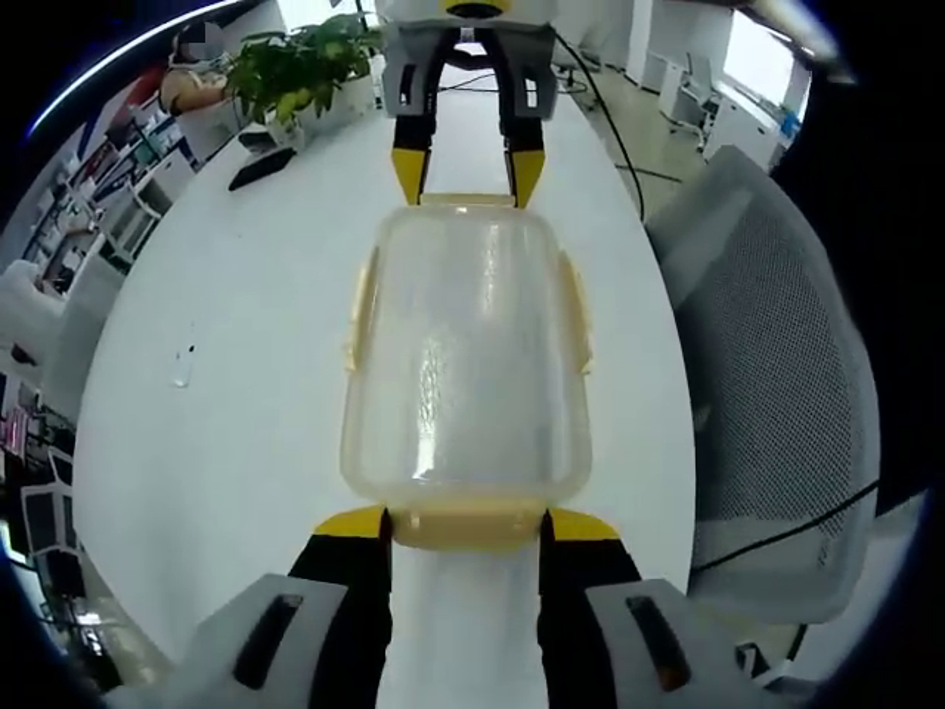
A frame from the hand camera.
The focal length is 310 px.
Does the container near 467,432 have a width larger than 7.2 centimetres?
Yes.
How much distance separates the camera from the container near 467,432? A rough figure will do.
14 centimetres.
